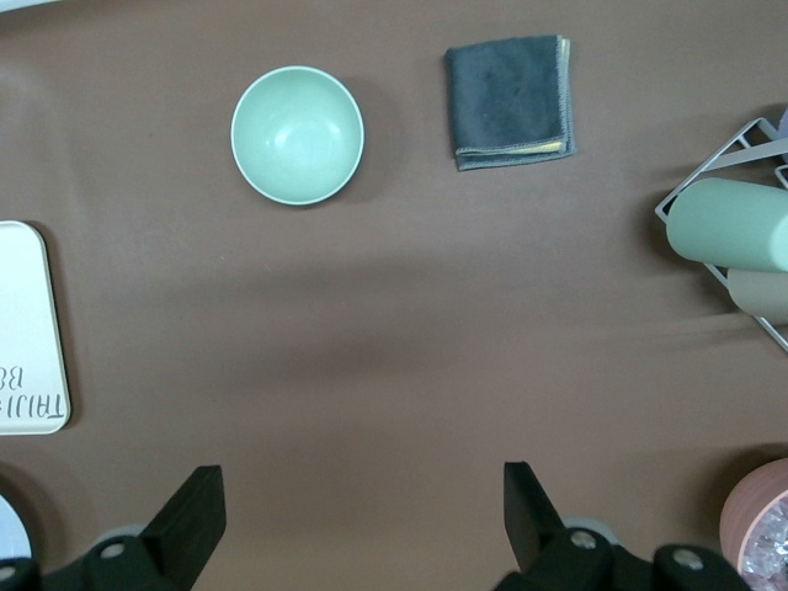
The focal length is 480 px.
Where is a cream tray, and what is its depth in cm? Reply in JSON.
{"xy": [28, 333], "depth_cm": 58.4}
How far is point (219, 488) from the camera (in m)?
0.15
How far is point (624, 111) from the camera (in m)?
0.49
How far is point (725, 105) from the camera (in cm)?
48.3
